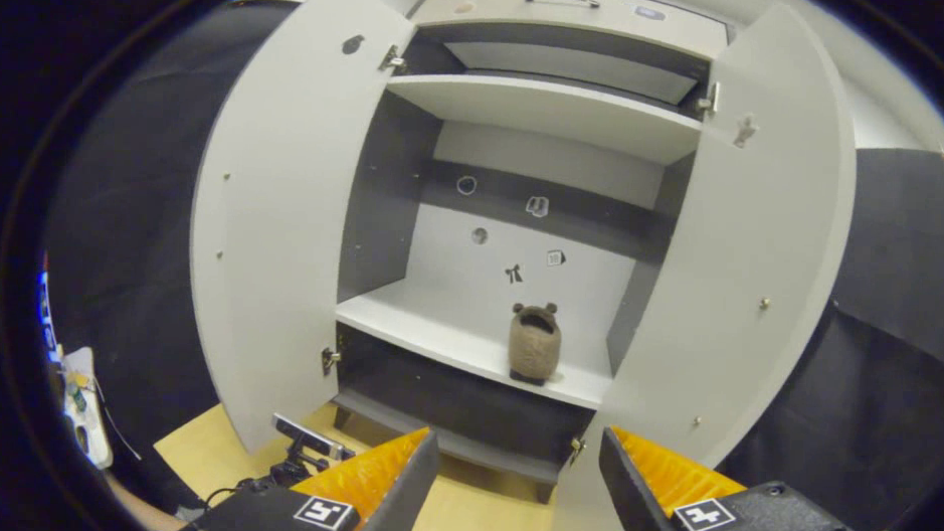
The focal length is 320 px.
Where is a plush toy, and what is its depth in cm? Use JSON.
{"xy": [532, 334], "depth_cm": 42.9}
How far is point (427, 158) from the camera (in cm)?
63.5
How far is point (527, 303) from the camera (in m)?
0.73
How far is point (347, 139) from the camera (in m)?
0.35
